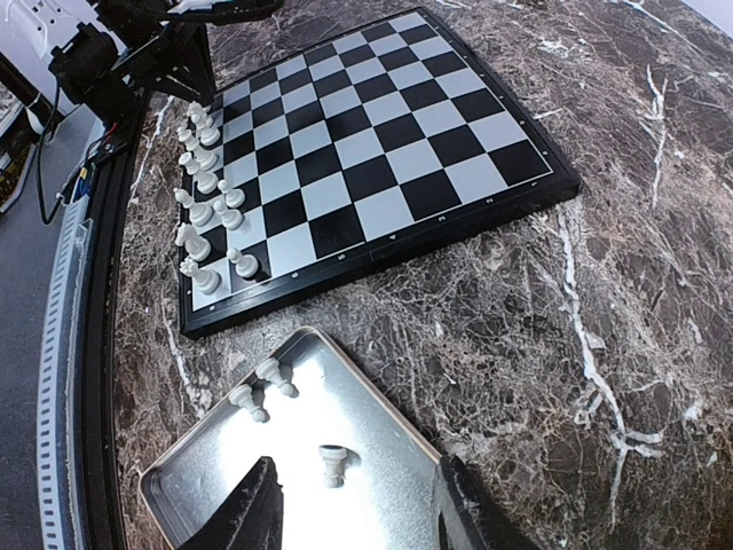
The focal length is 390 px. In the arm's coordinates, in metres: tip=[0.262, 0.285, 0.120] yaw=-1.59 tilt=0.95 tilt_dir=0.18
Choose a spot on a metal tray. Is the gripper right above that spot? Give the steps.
Metal tray: at (380, 509)
Where the gripper would land: (414, 468)
Gap right in the image ≈ -0.019 m
Gap up in the image ≈ -0.022 m
Image right, in the arm's axes = (cos(yaw), sin(yaw)) = (cos(-1.59), sin(-1.59)) = (-0.019, -1.000)
Image up, in the arm's axes = (-sin(yaw), cos(yaw)) = (1.000, -0.019)
Move = gap right × image right + gap up × image up = -0.019 × (-0.019, -1.000) + (-0.022) × (1.000, -0.019) = (-0.022, 0.019) m
New position = tip + move = (0.262, 0.285) + (-0.022, 0.019) = (0.240, 0.304) m
Distance to move = √((-0.022)² + 0.019²) = 0.029 m
Lined up (within 0.02 m)? 0.029 ≥ 0.02, so no
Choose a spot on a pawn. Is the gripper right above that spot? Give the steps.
Pawn: at (233, 218)
Where the gripper would land: (414, 468)
Gap right in the image ≈ -0.119 m
Gap up in the image ≈ 0.168 m
Image right, in the arm's axes = (cos(yaw), sin(yaw)) = (cos(-1.59), sin(-1.59)) = (-0.019, -1.000)
Image up, in the arm's axes = (-sin(yaw), cos(yaw)) = (1.000, -0.019)
Move = gap right × image right + gap up × image up = -0.119 × (-0.019, -1.000) + 0.168 × (1.000, -0.019) = (0.170, 0.116) m
New position = tip + move = (0.262, 0.285) + (0.170, 0.116) = (0.432, 0.401) m
Distance to move = √(0.170² + 0.116²) = 0.206 m
Lined up (within 0.02 m)? 0.206 ≥ 0.02, so no
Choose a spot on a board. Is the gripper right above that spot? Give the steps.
Board: at (375, 148)
Where the gripper would land: (414, 468)
Gap right in the image ≈ -0.012 m
Gap up in the image ≈ 0.208 m
Image right, in the arm's axes = (cos(yaw), sin(yaw)) = (cos(-1.59), sin(-1.59)) = (-0.019, -1.000)
Image up, in the arm's axes = (-sin(yaw), cos(yaw)) = (1.000, -0.019)
Move = gap right × image right + gap up × image up = -0.012 × (-0.019, -1.000) + 0.208 × (1.000, -0.019) = (0.208, 0.008) m
New position = tip + move = (0.262, 0.285) + (0.208, 0.008) = (0.470, 0.293) m
Distance to move = √(0.208² + 0.008²) = 0.208 m
Lined up (within 0.02 m)? 0.208 ≥ 0.02, so no
